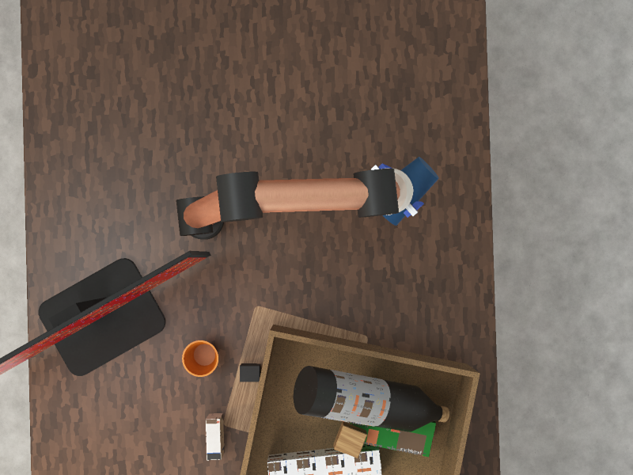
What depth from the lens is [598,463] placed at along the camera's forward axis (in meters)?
2.915

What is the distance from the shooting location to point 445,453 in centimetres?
211.3

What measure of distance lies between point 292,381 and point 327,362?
81 millimetres

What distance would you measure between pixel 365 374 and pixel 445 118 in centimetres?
54.5

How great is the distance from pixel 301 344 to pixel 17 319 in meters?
1.123

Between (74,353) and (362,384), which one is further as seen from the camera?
(74,353)

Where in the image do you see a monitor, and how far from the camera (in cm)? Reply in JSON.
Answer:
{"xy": [111, 326], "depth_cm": 212.4}

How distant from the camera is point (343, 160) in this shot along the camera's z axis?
2141mm

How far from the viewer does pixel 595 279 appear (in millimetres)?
2924

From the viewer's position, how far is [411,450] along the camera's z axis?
6.671 ft

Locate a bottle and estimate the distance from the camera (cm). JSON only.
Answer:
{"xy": [364, 400], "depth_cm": 190.0}

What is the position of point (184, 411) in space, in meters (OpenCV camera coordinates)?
(-0.266, 0.351, 2.131)

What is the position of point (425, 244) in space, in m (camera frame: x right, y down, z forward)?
(0.221, 0.014, 2.138)

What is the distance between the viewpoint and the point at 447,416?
2020 mm

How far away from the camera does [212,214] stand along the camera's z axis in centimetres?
168.3

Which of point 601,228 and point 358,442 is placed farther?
point 601,228

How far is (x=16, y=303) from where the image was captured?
292.1 centimetres

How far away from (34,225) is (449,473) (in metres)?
0.961

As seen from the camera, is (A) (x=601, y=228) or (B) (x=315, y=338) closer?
(B) (x=315, y=338)
